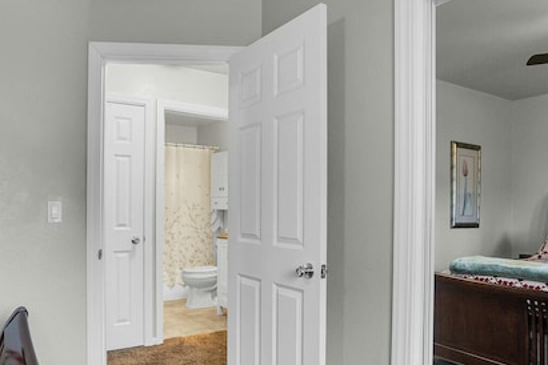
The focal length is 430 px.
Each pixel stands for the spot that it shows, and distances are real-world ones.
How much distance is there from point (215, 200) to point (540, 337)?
359 centimetres

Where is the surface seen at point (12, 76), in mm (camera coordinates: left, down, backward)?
(1352, -546, -2145)

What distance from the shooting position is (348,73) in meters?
1.96

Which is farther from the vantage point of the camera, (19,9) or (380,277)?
(19,9)

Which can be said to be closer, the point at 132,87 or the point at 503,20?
the point at 503,20

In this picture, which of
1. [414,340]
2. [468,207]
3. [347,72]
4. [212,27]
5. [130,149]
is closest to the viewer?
[414,340]

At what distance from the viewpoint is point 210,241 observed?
543 centimetres

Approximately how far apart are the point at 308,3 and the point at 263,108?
0.57 meters

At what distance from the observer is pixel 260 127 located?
2.16 m

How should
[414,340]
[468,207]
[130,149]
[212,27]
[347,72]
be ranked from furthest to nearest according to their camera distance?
[468,207]
[130,149]
[212,27]
[347,72]
[414,340]

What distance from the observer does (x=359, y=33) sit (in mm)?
1921

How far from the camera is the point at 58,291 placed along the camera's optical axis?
2216mm

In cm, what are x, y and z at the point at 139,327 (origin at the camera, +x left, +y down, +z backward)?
(114, 122, -344)

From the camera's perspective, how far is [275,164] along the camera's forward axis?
204 cm

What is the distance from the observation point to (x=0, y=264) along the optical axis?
6.76ft

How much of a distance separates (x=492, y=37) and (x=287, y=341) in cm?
253

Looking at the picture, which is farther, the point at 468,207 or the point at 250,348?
the point at 468,207

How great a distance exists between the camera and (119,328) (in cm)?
335

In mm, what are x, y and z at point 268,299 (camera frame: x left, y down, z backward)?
(29, 573, -2051)

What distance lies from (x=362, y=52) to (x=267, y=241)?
0.95 metres

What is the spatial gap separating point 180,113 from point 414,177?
264cm

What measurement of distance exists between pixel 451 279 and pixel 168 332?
2491mm

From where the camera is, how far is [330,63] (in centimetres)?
206
